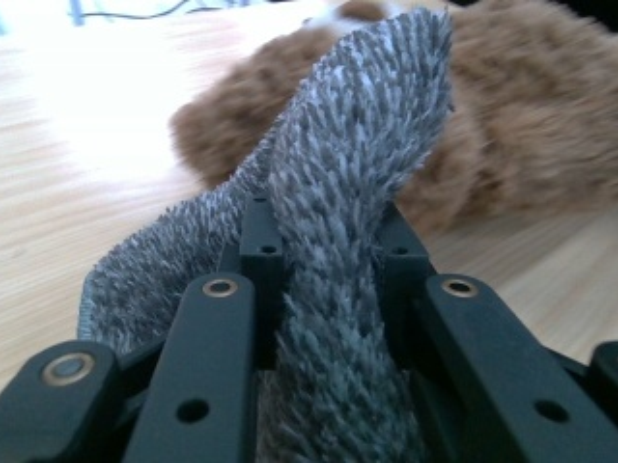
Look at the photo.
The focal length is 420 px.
Is the bear at pixel (557, 116) farther from the camera than the surface at (16, 438), or is it the other way around?
The bear at pixel (557, 116)
Depth-wise, which is further back, the surface at (196, 190) or the surface at (10, 292)?
The surface at (196, 190)
What's the as-the-crow-flies distance from the bear at pixel (557, 116) to the cloth at pixel (344, 193) in centimetres?
17.1 cm
Along the viewing direction, how far away is the cloth at pixel (344, 193) in centimetres?
8.6 cm
Does the surface at (466, 309) fall at a range of less than 10 cm from the camera? Return a boolean.
True
Which is further off, the surface at (277, 276) or the surface at (551, 172)?
The surface at (551, 172)
